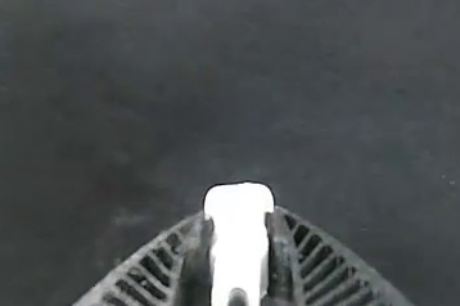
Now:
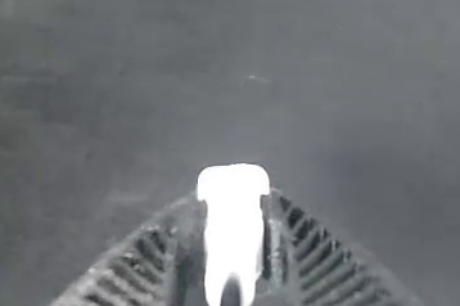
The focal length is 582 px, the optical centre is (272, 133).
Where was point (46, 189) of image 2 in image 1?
hidden
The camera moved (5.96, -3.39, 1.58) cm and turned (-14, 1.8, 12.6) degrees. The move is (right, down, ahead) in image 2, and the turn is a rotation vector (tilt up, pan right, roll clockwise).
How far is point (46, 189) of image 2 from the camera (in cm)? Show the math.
Match in image 1: hidden, so can't triangulate
Depth ~ 19.2 cm
